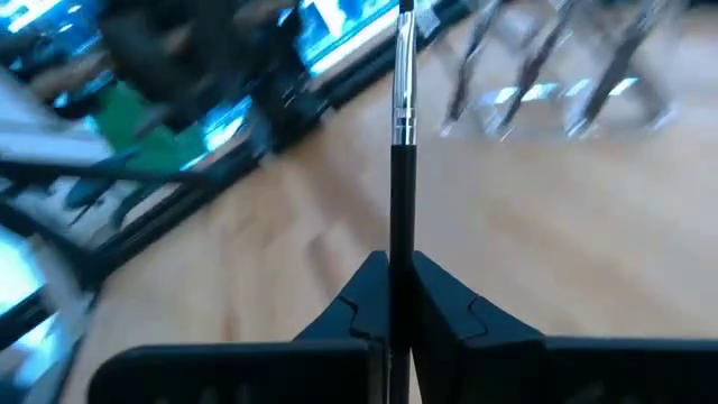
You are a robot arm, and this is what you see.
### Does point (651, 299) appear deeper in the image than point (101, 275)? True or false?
false

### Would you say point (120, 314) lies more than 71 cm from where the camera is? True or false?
false

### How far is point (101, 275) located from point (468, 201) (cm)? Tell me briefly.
Point (101, 275) and point (468, 201) sit about 53.1 cm from each other.

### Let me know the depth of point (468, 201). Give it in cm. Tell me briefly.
Along the camera's viewing axis, point (468, 201) is 29.9 cm out.

